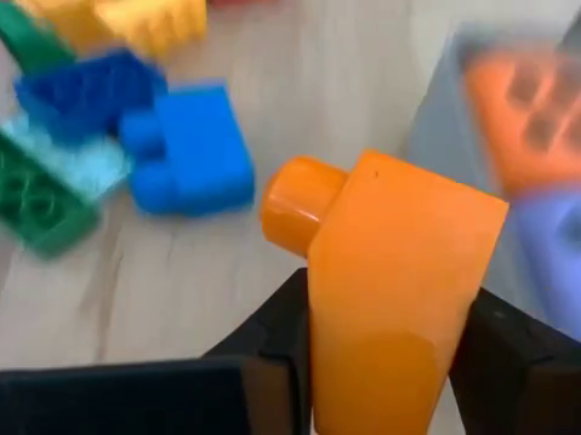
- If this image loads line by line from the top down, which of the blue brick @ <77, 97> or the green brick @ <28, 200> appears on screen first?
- The blue brick.
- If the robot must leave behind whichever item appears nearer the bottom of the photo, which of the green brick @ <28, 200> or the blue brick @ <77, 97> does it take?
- The blue brick.
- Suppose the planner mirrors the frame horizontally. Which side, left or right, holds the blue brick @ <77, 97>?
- Right.
